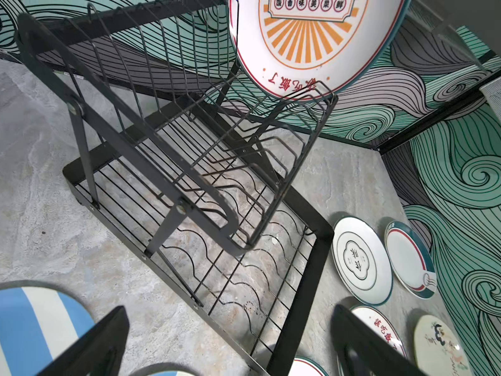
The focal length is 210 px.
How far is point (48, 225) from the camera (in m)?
0.303
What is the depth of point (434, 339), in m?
0.527
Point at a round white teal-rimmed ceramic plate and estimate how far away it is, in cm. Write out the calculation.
Pixel: (307, 43)
Edges: (237, 49), (382, 49)
Span in pixels = 382 - 237 = 145 px
True span ≈ 17.1 cm
Distance from the camera = focal length · true span / span in pixels = 210 · 17.1 / 145 = 24.8 cm
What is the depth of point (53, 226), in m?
0.305
